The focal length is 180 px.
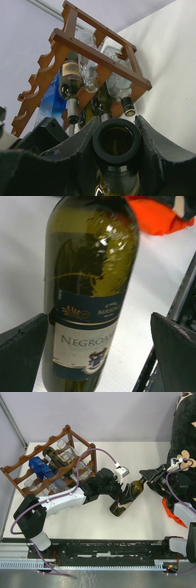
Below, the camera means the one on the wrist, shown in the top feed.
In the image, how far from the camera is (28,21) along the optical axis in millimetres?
853

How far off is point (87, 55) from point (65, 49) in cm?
4.5

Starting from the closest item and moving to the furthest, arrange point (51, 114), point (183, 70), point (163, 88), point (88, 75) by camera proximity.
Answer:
point (183, 70) → point (163, 88) → point (88, 75) → point (51, 114)

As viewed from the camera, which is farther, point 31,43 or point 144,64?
point 31,43

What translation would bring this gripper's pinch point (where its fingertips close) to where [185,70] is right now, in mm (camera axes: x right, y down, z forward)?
(177, -78, 224)

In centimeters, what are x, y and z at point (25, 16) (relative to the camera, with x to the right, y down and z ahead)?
(-32.7, -37.1, 84.6)

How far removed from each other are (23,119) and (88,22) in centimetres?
34.1

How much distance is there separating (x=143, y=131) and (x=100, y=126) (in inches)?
1.09

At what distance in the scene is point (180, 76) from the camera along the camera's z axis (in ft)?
1.236

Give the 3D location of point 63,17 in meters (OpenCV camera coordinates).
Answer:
(-0.098, -0.236, 0.534)

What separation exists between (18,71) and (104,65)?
0.576m

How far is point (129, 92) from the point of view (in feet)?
1.586

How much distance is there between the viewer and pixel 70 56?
61.8cm

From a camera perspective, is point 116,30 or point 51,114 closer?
point 51,114

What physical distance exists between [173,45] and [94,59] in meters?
0.216

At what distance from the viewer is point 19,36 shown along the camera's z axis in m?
0.841

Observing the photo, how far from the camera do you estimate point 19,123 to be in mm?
535

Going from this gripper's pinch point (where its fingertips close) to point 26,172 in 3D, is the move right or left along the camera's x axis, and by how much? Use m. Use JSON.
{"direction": "left", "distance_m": 0.030}

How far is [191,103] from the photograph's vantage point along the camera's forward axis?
0.327m

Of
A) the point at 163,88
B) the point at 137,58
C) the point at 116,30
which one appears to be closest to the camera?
the point at 163,88

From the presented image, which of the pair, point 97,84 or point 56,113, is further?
point 56,113

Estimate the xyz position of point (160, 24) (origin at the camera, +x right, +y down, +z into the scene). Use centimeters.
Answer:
(19.6, -23.1, 53.4)

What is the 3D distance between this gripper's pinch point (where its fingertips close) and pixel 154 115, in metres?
0.286

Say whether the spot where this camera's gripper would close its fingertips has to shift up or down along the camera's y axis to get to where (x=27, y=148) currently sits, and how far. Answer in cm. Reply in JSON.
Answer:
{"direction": "down", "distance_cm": 4.8}

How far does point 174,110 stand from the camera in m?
0.358

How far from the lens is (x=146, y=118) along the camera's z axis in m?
0.429

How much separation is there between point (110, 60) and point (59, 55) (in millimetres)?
113
